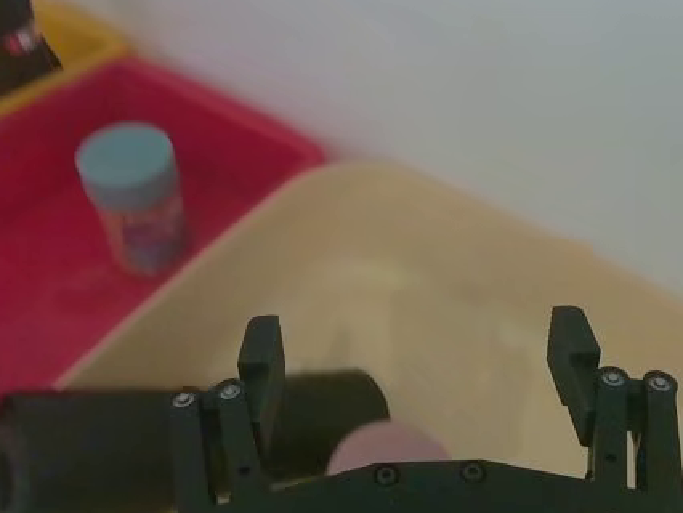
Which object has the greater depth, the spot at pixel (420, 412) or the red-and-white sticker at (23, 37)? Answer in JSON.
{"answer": "red-and-white sticker at (23, 37)"}
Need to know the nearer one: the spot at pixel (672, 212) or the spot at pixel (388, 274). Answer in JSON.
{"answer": "spot at pixel (672, 212)"}
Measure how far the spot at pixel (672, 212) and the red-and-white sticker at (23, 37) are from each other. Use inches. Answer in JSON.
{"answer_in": 15.1}
